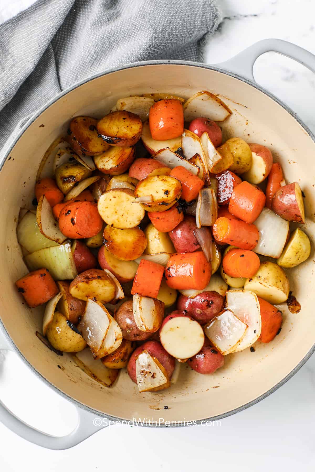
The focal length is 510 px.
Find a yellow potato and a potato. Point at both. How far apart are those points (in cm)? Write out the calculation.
Yellow potato: pixel (269, 283), depth ≈ 42.5 cm
Potato: pixel (120, 208), depth ≈ 41.9 cm
Difference in the image plane ≈ 13.8 cm
Depth difference = 42.5 - 41.9 = 0.6 cm
Straight-line distance = √(difference in the image plane² + depth difference²) = √(13.8² + 0.6²) = 13.8 cm
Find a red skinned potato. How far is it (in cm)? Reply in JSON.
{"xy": [201, 306], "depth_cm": 42.9}
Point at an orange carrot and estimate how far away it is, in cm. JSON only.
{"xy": [235, 233], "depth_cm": 41.8}
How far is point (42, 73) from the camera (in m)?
0.464
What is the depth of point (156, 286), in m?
0.424
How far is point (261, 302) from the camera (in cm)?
42.9
